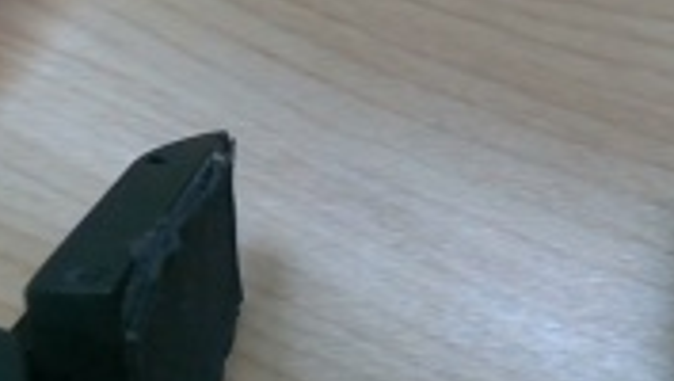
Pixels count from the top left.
Of point column 196, row 47 and point column 546, row 310, the camera is farther from point column 196, row 47.
Relative to the camera, point column 436, row 123 sits at a depth of 12.0 centimetres.
As far as I can tell, point column 344, row 100 is 12.3 centimetres from the camera.
